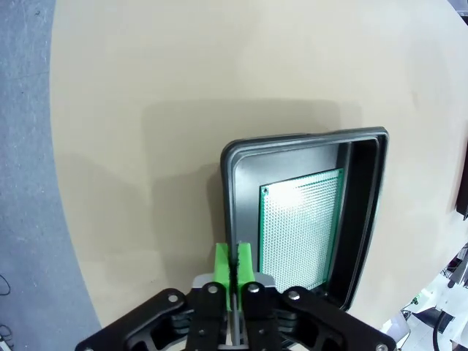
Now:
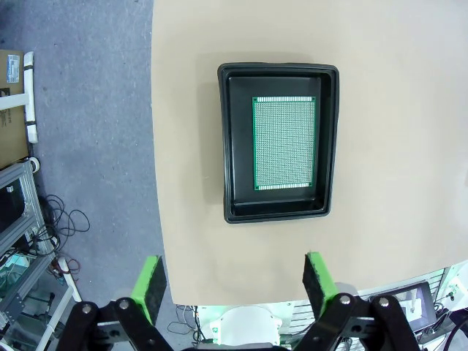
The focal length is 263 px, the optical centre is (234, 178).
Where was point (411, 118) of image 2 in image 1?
[416, 164]
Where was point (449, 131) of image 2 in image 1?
[440, 167]
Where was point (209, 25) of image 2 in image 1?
[175, 44]
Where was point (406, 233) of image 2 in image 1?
[397, 278]
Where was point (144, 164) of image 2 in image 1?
[55, 212]
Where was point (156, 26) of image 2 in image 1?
[62, 46]
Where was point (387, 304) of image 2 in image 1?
on the gripper
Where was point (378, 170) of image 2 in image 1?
[385, 232]
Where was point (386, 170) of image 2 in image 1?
[391, 229]
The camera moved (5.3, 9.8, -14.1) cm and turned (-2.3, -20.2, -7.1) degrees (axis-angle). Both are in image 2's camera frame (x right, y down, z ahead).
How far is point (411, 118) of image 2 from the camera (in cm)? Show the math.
In image 1: (416, 164)
Lens distortion: too large to triangulate
Estimated depth ≈ 32.3 cm
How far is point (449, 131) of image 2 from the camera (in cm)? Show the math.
In image 1: (440, 167)
Lens distortion: too large to triangulate
Estimated depth ≈ 33.3 cm
